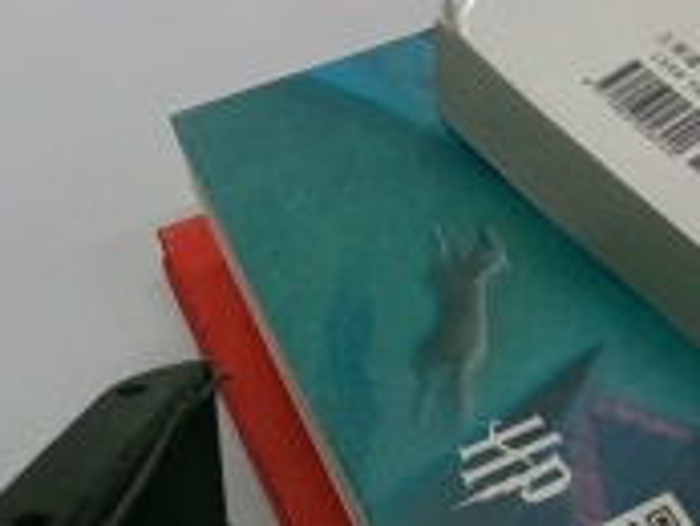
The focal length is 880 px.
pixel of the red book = (297, 471)
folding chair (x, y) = Not in frame
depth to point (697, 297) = 11.1 cm
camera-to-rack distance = Not visible
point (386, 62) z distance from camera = 16.1 cm
